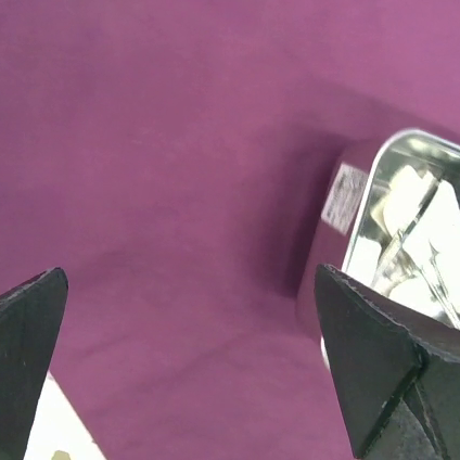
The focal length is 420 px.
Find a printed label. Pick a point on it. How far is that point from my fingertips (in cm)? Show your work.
Where the fingertips would meet: pixel (190, 273), depth ≈ 14.8 cm
Printed label: pixel (345, 194), depth ≈ 27.6 cm
Ahead = object depth − fingertip depth = 27.6 − 14.8 = 12.8 cm
Right of the fingertips ≈ 9.4 cm
Down from the fingertips ≈ -3.0 cm
Total distance = √(ahead² + right² + down²) = √(12.8² + 9.4² + (-3.0)²) = 16.2 cm
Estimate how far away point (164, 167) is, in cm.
29.6
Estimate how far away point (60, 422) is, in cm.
30.7
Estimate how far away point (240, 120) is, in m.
0.305
